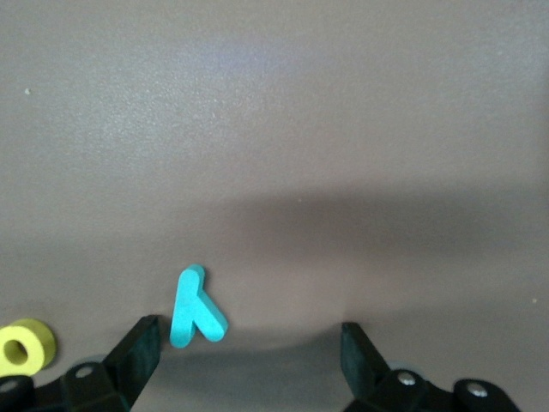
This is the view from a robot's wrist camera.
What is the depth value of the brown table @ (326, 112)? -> 5.2 in or so.
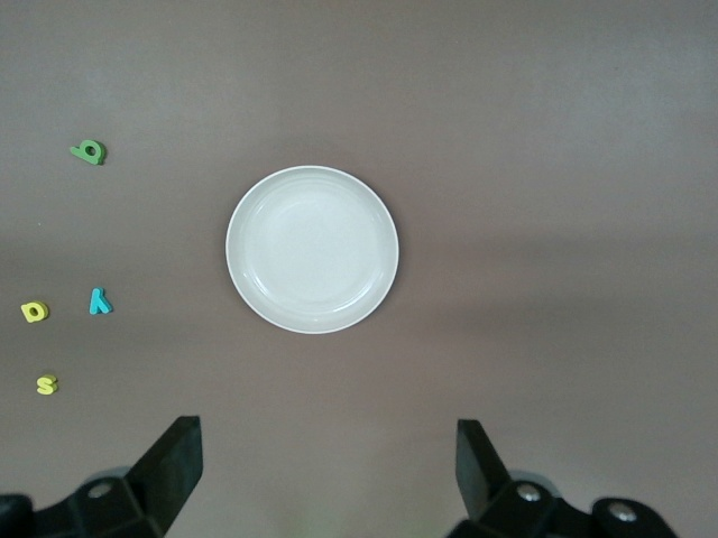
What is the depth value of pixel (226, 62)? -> 18.5 in or so.
